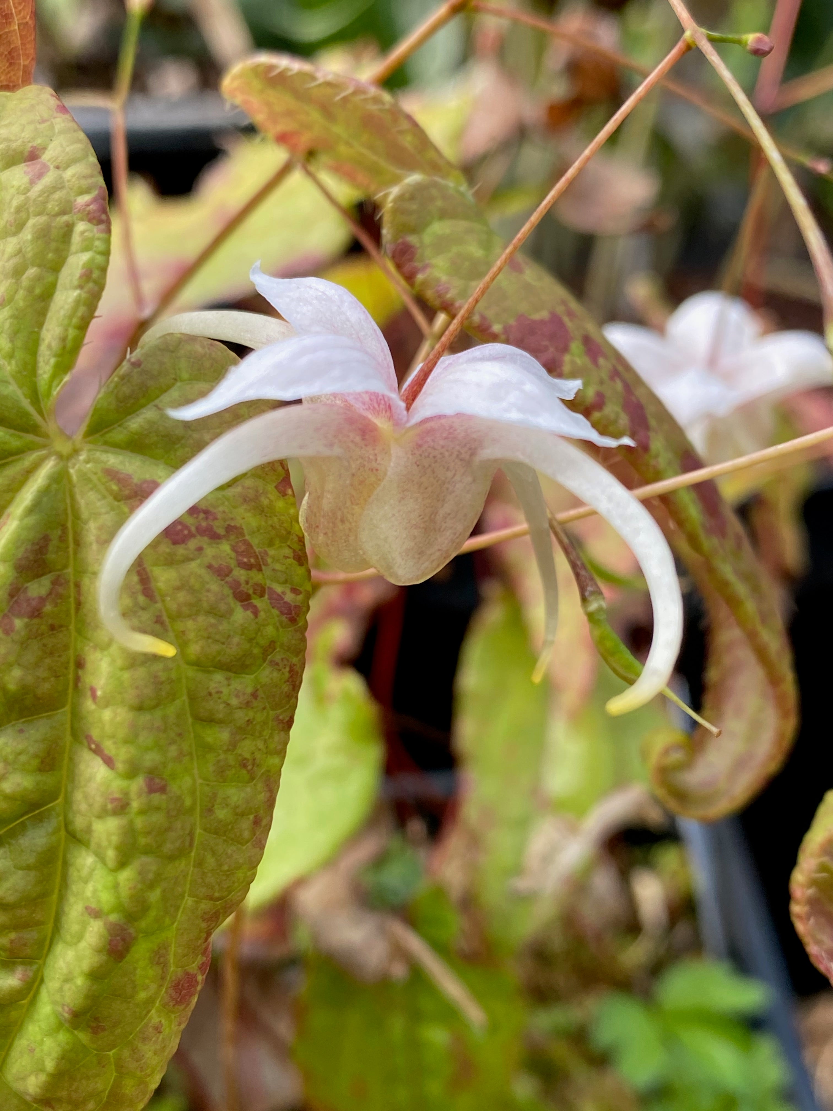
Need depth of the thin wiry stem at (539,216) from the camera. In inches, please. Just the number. 3.6
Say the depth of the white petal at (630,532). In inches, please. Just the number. 3.0
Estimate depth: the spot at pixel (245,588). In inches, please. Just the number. 3.3
